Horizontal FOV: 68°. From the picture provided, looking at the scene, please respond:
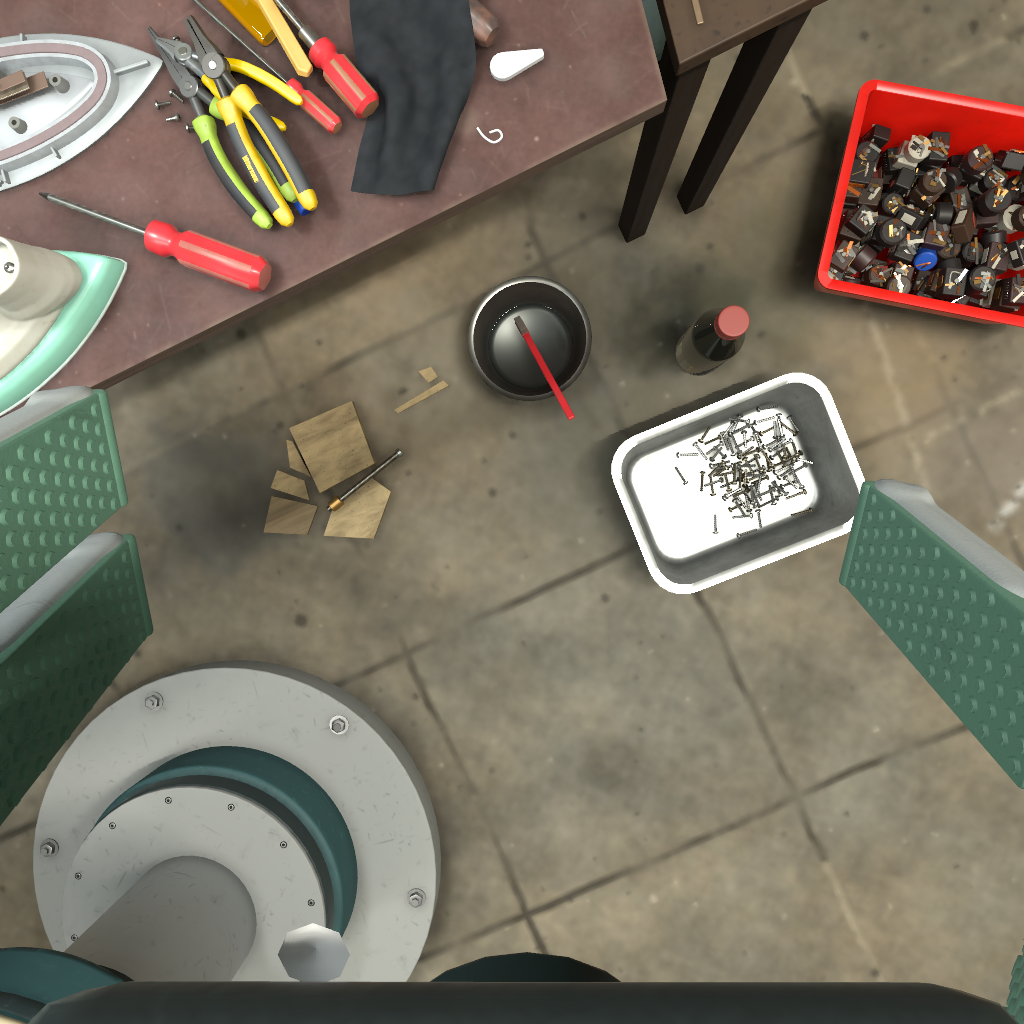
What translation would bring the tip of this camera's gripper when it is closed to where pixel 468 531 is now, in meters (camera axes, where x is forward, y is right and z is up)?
(0.872, -0.056, -0.024)

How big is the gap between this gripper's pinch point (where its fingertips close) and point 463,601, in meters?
0.887

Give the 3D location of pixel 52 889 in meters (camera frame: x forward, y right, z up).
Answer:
(1.052, -0.632, -0.519)

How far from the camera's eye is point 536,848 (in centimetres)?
106.1

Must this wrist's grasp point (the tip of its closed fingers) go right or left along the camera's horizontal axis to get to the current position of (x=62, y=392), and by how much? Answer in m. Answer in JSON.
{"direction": "left", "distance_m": 0.086}

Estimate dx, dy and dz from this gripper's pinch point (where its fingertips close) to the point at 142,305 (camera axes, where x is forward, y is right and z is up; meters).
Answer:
(0.375, -0.262, 0.152)

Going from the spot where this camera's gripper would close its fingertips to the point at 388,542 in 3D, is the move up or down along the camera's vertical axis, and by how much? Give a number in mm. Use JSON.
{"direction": "down", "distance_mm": 39}

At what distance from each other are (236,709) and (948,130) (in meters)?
1.165

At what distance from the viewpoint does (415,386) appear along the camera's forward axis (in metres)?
1.043

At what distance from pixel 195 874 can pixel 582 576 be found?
59.0 centimetres

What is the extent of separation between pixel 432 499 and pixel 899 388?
2.096 feet

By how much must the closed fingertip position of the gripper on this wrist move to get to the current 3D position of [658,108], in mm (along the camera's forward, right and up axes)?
(357, 106, 284)

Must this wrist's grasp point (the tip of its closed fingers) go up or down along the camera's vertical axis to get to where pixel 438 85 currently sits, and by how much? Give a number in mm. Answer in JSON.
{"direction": "up", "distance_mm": 297}

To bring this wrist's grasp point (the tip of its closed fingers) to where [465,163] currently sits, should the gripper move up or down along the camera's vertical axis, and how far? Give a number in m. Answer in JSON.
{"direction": "up", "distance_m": 0.247}

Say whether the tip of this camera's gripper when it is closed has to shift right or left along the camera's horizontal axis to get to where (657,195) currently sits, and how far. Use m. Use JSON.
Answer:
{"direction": "right", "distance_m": 0.170}

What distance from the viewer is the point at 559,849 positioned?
1.059m

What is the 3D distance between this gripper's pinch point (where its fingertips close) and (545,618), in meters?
0.884

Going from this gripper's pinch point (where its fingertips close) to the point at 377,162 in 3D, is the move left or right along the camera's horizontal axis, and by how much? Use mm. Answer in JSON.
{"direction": "left", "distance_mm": 90}

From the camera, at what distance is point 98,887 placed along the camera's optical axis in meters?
0.928

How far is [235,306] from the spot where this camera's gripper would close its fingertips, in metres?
0.445
